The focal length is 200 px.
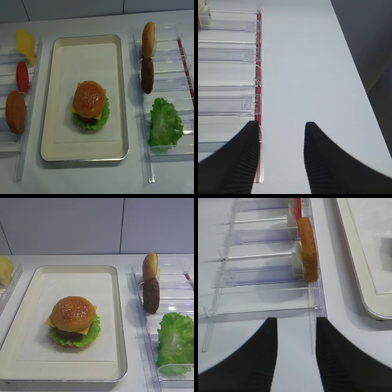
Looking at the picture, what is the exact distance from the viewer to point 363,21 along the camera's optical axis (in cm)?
68.4

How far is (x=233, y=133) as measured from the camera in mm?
296

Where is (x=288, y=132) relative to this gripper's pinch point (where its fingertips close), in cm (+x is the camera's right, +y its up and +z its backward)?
(-0.3, -3.3, -18.7)

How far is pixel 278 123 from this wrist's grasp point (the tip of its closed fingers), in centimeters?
19.6

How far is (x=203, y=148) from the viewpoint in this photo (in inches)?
10.94

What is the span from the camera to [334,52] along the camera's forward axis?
43.2cm

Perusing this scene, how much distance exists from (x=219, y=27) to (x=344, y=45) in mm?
284

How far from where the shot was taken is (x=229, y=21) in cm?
45.1

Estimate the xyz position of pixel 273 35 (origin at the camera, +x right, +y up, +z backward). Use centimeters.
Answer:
(-4.8, 13.8, -44.0)

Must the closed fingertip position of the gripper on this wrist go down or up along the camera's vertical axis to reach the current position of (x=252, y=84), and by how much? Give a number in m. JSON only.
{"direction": "up", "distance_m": 0.044}

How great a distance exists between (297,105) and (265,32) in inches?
7.96

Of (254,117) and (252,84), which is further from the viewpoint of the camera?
(252,84)

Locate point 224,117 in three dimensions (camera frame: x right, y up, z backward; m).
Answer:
(-0.111, -0.032, -0.310)

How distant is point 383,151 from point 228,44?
34.7cm

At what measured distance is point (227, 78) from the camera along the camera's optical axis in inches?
13.94

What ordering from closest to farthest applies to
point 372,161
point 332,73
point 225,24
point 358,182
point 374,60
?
point 358,182 → point 372,161 → point 332,73 → point 225,24 → point 374,60

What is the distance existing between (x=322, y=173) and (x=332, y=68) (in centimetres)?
34.4

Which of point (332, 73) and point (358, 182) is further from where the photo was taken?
point (332, 73)

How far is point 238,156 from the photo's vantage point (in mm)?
76

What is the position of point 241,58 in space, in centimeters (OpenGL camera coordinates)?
(-10.6, 7.6, -38.7)

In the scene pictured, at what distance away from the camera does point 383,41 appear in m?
0.762

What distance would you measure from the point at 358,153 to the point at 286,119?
120 millimetres

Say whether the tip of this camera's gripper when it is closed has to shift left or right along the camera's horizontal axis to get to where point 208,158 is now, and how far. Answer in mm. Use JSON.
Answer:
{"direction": "left", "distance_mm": 26}

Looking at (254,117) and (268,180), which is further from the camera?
(254,117)

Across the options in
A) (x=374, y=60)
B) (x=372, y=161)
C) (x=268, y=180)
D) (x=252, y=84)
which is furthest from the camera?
(x=374, y=60)

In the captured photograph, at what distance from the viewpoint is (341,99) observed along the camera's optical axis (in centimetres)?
36.2

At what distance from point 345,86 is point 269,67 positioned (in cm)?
15.1
